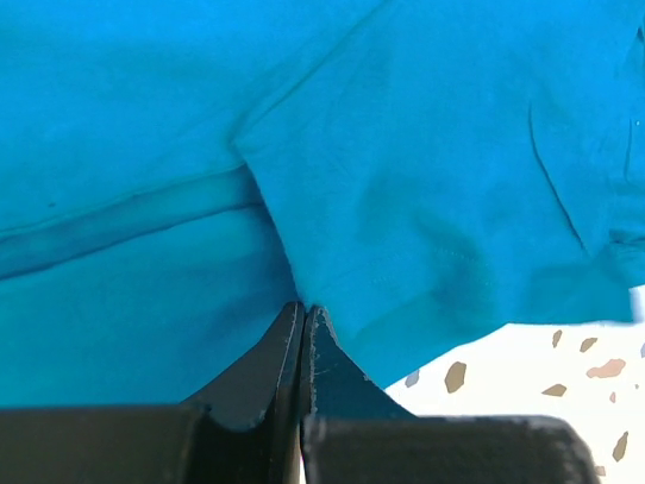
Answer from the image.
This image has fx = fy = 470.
Input: Report the depth difference of the surface at x=85, y=208 with respect to the surface at x=324, y=350. [m] Reply in plain English.
Output: Approximately 0.04m.
Input: Point to a teal cloth.
Output: x=419, y=126
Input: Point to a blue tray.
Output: No blue tray in view, so I can't say.
Input: Please verify whether the lens is less than 0.068m from the surface at x=167, y=321. Write 1 for yes and 0 for no.
Output: 0
